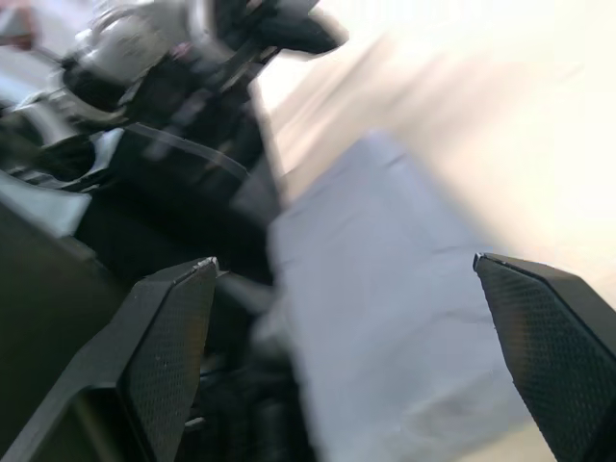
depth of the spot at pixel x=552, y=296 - 69 millimetres.
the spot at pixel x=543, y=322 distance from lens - 72 millimetres.
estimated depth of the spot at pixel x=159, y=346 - 65 millimetres.
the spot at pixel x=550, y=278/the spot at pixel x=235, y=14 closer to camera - The spot at pixel x=550, y=278.
